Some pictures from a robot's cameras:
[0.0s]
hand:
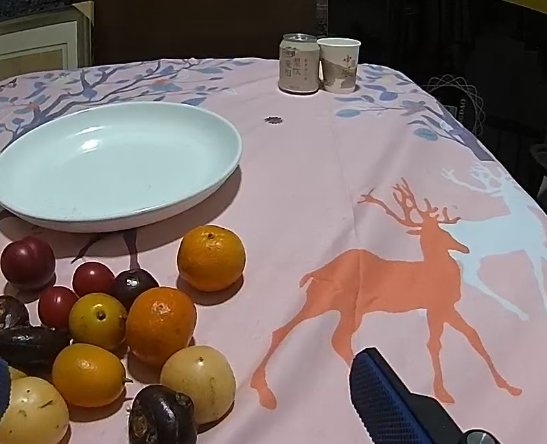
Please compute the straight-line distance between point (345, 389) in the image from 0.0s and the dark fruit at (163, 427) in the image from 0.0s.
About 107mm

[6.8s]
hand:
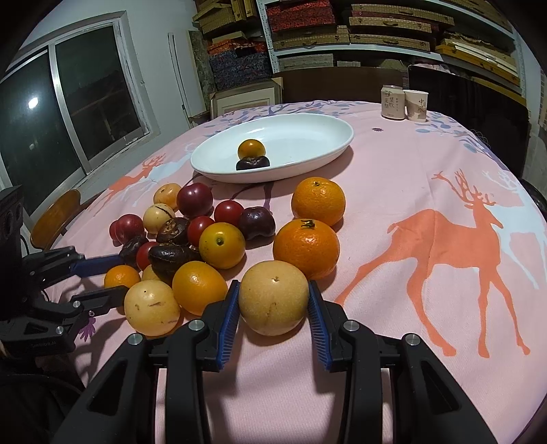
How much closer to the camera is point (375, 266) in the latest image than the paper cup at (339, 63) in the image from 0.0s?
506mm

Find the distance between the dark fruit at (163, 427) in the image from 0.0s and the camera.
About 170mm

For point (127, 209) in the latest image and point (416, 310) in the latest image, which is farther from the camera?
Point (127, 209) in the latest image

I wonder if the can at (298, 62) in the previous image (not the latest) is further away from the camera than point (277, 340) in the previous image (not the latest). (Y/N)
Y

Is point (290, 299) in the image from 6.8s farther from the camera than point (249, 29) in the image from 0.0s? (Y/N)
N

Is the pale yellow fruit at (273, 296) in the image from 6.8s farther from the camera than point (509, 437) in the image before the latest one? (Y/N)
N

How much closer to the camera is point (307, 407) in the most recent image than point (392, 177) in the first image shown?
336mm

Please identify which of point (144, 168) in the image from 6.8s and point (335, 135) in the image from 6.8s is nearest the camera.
Point (335, 135) in the image from 6.8s

